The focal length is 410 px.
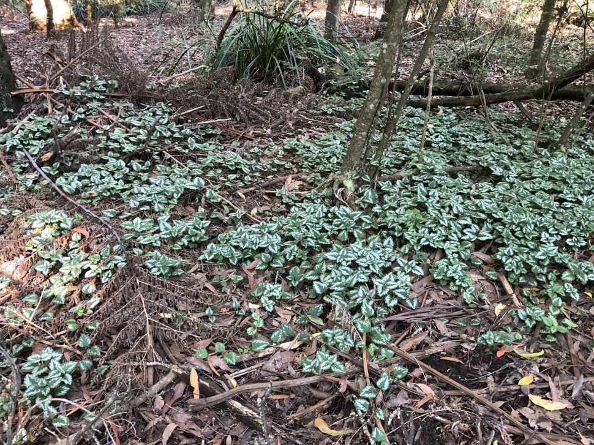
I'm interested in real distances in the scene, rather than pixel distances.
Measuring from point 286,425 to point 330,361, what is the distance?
34 centimetres

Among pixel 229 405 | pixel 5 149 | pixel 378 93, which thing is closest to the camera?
pixel 229 405

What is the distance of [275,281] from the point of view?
244 centimetres

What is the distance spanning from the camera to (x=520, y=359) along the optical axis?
2.02 m

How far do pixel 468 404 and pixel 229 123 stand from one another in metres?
3.19

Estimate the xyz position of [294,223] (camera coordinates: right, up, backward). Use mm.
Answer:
(-12, -8, -2654)

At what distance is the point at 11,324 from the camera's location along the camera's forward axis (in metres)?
2.02

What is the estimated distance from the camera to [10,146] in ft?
10.7

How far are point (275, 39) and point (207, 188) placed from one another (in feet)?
8.71

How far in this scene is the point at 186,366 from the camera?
2.03 m

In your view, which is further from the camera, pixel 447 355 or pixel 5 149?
pixel 5 149

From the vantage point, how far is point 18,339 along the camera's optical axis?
2.03m

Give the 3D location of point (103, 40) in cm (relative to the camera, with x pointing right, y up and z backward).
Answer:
(-197, 186, -422)

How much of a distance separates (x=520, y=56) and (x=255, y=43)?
13.5ft

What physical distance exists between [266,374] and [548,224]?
1.98 metres

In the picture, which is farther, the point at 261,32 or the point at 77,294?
the point at 261,32

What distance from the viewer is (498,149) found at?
11.7ft

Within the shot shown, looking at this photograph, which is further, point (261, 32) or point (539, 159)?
point (261, 32)

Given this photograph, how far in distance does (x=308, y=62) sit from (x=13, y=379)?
4.37m

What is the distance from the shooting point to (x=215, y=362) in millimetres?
2051

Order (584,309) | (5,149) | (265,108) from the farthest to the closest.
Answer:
(265,108) > (5,149) > (584,309)

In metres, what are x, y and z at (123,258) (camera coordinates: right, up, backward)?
(-0.98, -0.20, -2.37)

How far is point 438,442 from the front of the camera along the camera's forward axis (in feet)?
5.68
